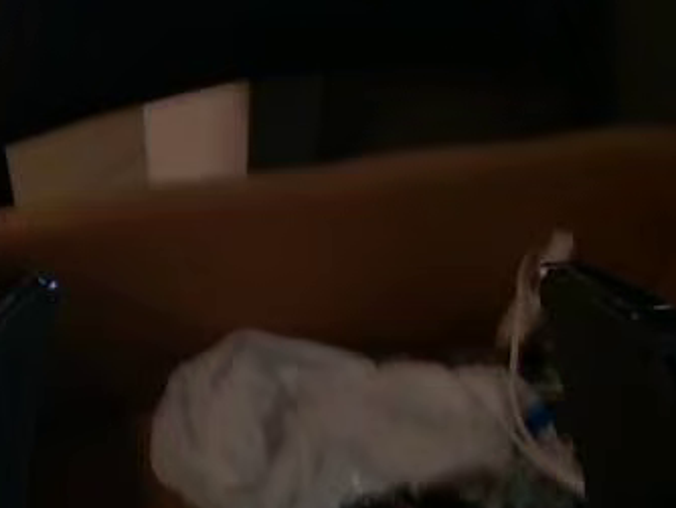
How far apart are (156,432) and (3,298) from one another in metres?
0.359

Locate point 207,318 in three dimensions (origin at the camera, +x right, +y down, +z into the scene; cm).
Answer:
(-7.6, 3.7, 47.5)

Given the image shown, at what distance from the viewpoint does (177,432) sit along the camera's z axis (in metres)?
0.427

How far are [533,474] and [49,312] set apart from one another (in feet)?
1.156

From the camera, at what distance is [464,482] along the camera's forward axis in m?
0.417

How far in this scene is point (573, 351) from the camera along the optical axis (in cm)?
10.6

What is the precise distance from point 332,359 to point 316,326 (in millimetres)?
31

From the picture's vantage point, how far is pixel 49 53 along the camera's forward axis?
0.458 m

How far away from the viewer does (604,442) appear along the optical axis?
0.318 ft

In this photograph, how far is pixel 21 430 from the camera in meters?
0.091

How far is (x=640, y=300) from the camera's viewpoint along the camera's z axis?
3.78 inches

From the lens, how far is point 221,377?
1.482 ft

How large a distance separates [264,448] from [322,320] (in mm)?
107

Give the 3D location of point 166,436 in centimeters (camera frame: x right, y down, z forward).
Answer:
(-8.9, 9.4, 42.8)

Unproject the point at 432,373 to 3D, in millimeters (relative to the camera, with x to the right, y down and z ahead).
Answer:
(49, 64, 460)

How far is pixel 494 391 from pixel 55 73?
30.4 cm

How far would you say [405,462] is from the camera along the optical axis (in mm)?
421
